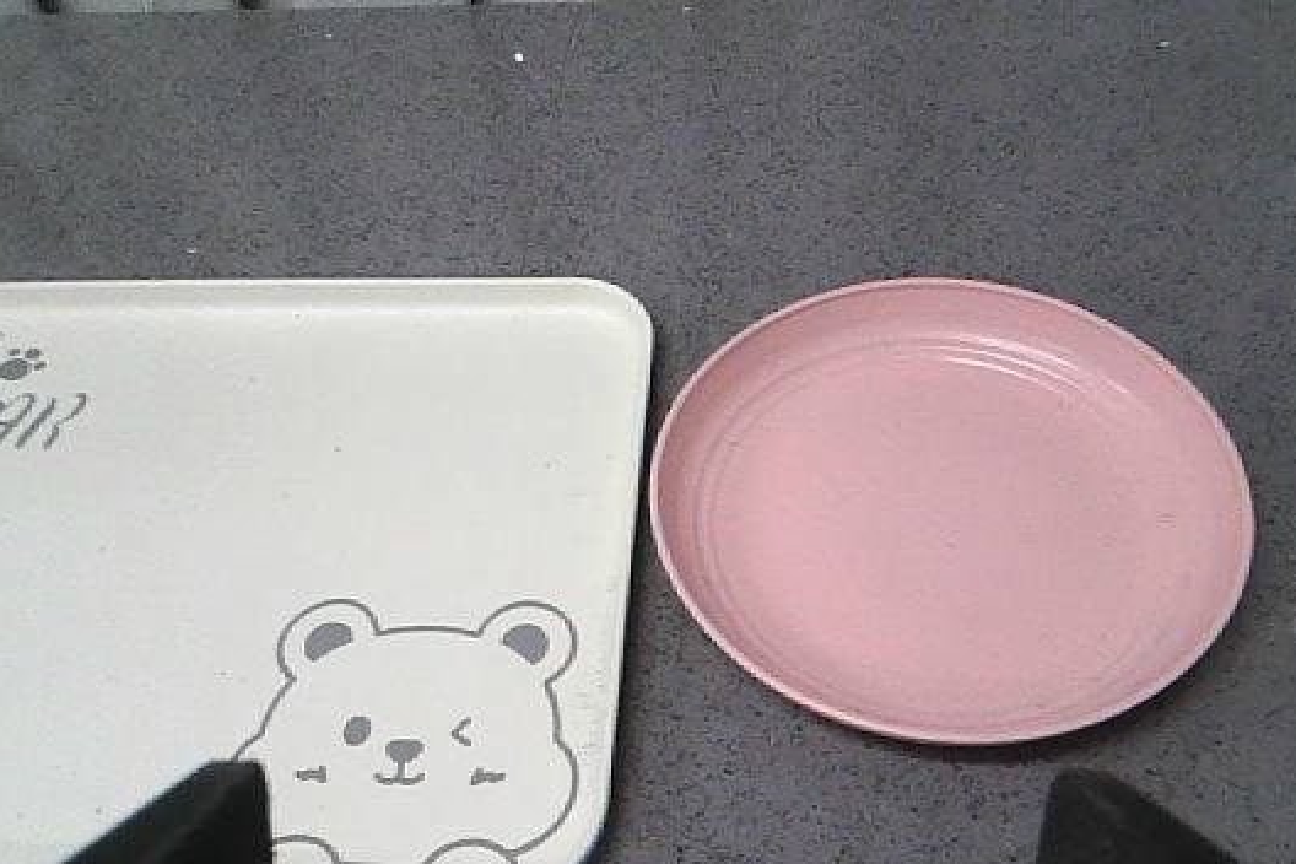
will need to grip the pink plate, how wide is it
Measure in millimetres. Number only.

196

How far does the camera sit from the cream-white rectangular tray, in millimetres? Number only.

456

